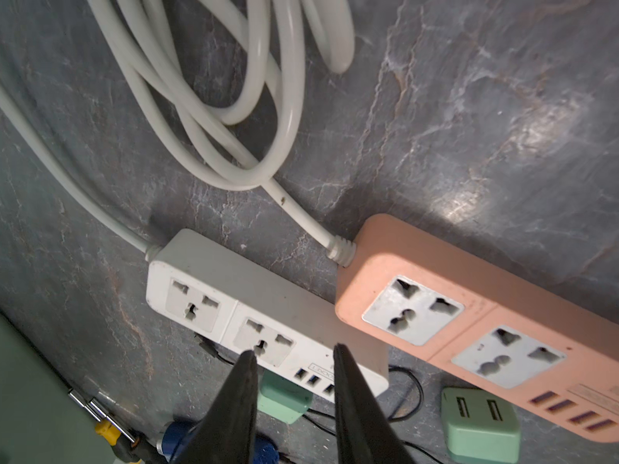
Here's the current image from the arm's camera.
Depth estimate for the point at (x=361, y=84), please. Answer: Approximately 110 mm
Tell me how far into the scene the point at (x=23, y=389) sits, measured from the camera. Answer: Approximately 319 mm
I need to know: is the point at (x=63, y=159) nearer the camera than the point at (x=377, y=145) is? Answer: Nope
